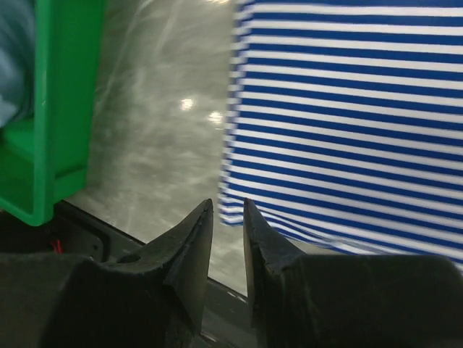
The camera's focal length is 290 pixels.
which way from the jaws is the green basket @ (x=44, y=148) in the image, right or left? Left.
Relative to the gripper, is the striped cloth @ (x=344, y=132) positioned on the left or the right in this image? Right.
